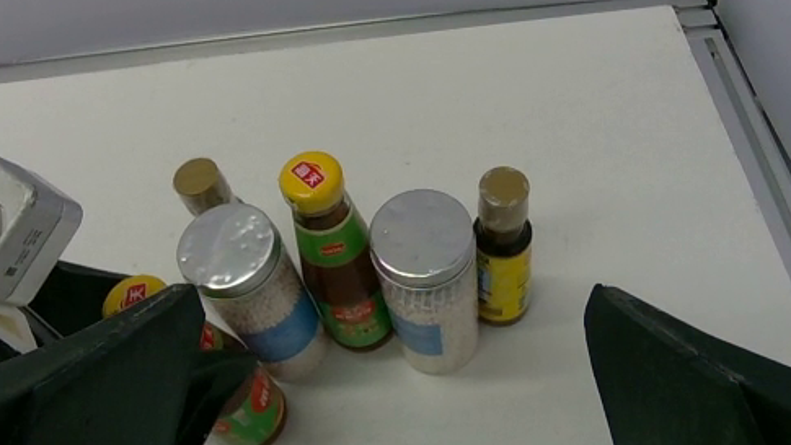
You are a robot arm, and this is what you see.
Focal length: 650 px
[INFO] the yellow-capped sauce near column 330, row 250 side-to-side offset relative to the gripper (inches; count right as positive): -1.3
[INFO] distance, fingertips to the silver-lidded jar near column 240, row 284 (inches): 8.4
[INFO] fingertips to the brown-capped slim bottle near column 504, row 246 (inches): 9.6
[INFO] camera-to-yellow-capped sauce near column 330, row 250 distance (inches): 14.1
